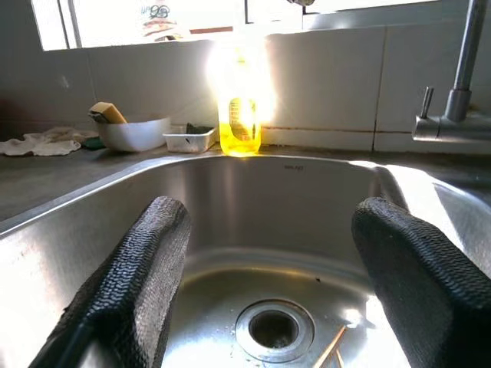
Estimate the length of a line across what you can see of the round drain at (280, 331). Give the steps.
Real size: about 10.5 cm
Endpoints: (235, 331), (313, 331)
Size in the image = 313 - 235 = 78 px
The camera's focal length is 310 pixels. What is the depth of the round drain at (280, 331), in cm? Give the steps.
Distance = focal length * real size / size in the image = 310 * 10.5 / 78 = 41.7 cm
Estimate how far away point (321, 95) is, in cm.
49.6
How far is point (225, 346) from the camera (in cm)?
40.1
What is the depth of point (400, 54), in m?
0.437
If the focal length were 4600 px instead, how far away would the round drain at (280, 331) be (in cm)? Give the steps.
Distance = focal length * real size / size in the image = 4600 * 10.5 / 78 = 619.2 cm
